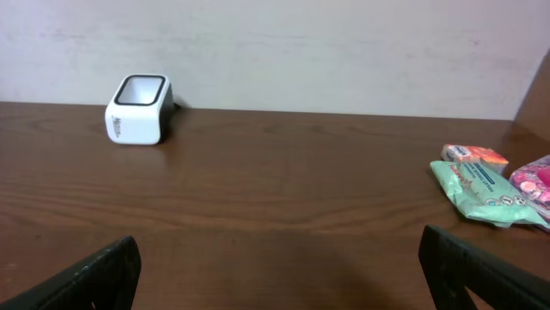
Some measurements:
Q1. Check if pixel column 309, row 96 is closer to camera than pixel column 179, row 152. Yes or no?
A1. no

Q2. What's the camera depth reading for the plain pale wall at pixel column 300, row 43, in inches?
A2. 21.0

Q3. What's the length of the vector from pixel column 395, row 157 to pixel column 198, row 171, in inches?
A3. 12.8

